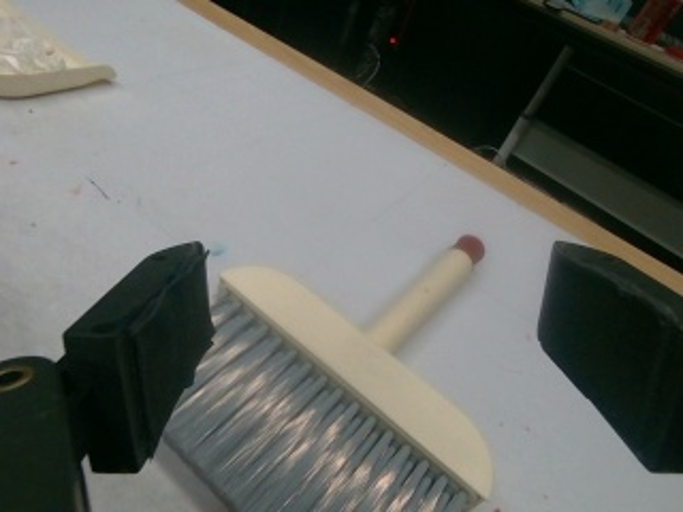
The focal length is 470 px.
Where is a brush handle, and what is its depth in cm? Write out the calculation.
Pixel: (427, 293)
Edge pixels: (416, 281), (440, 305)
Span in pixels = √((440 − 416)² + (305 − 281)²) = 34 px
True span ≈ 2.0 cm
Depth = focal length × true span ÷ span in pixels = 470 × 2.0 ÷ 34 = 27.6 cm
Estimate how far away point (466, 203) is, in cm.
41.0
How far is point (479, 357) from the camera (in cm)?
28.0
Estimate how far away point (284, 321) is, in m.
0.227
